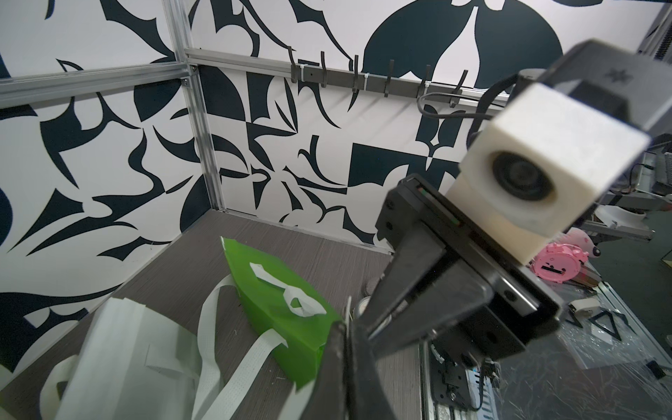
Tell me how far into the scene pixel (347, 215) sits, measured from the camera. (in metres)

0.798 m

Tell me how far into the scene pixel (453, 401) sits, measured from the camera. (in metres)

0.441 m

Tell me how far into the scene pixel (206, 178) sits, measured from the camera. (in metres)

0.819 m

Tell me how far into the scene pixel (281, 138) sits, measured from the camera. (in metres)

0.710 m

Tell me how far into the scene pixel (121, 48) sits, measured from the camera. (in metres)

0.502 m

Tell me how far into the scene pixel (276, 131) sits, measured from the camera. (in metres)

0.702 m

